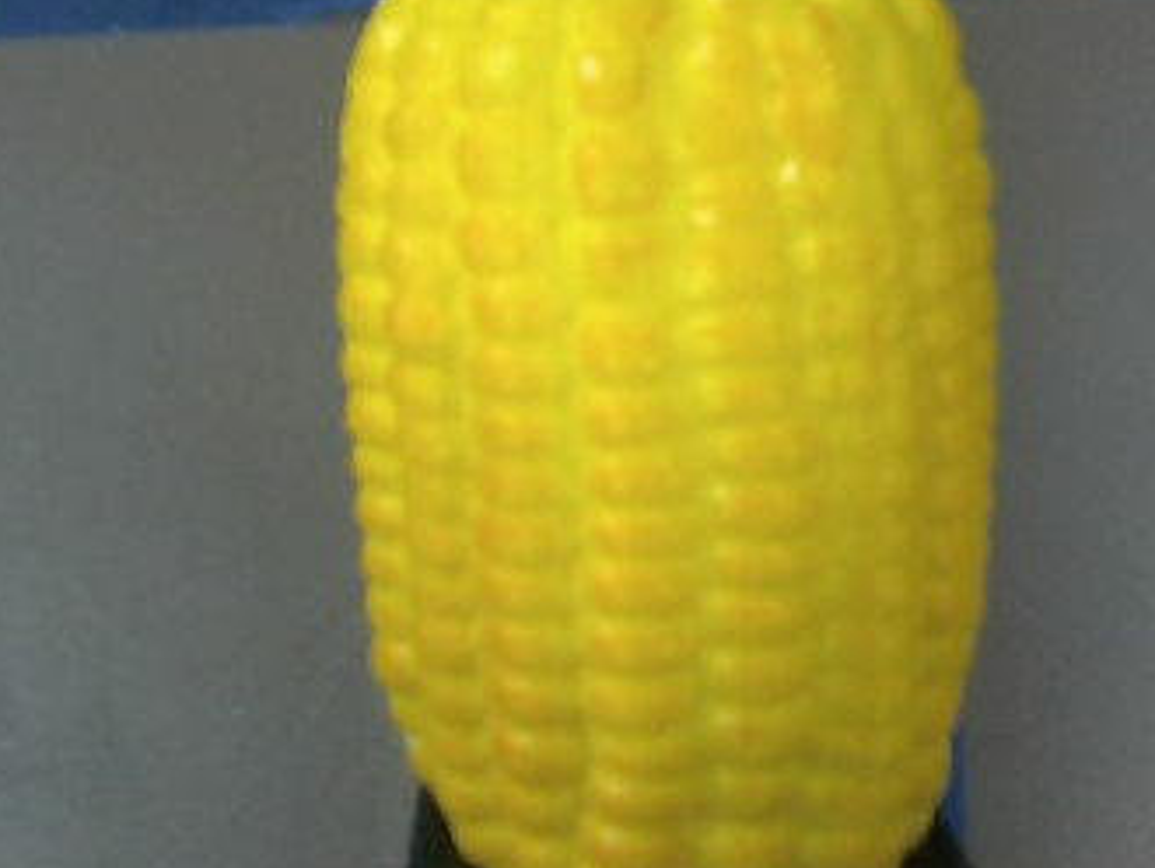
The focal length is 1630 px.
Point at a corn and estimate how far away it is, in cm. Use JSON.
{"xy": [666, 299], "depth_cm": 10.6}
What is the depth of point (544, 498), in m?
0.109
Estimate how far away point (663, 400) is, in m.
0.106
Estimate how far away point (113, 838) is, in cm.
21.2
